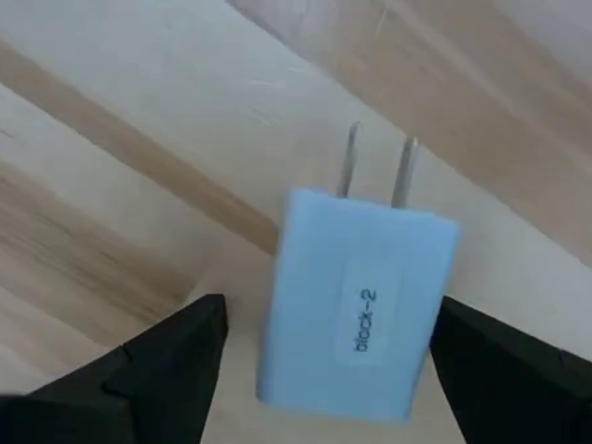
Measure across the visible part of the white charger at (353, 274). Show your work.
True size ≈ 3.4 cm
Edge pixels: (279, 256), (441, 296)
Apparent size = √((441 - 279)² + (296 - 256)²) = 167 px
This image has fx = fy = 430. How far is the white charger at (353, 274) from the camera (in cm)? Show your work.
Distance = focal length × true size / apparent size = 430 × 3.4 / 167 = 8.8 cm
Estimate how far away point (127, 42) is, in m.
0.094
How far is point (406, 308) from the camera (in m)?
0.086
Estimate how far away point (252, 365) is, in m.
0.110
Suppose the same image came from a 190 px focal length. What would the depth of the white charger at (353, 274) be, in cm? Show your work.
Distance = focal length × true size / apparent size = 190 × 3.4 / 167 = 3.9 cm
